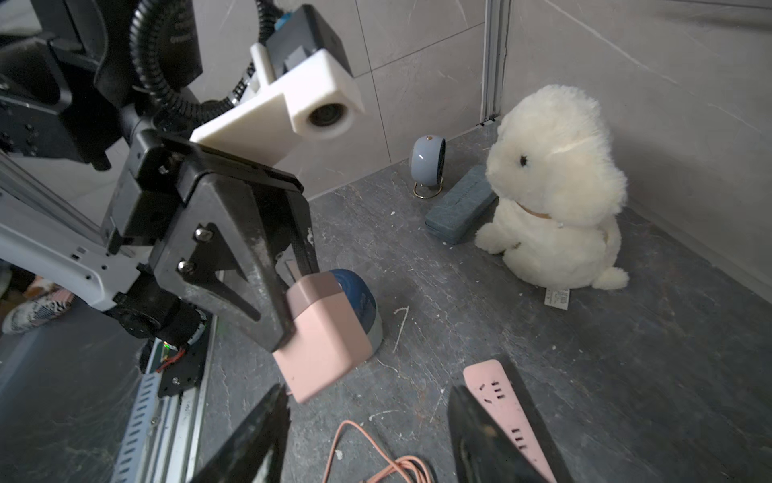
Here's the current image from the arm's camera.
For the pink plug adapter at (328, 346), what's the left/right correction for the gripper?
Left: 2.0 cm.
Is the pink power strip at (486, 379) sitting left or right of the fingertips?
Right.
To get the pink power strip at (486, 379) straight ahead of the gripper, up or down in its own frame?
Down.
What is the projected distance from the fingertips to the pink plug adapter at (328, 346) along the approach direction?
2.3 cm.
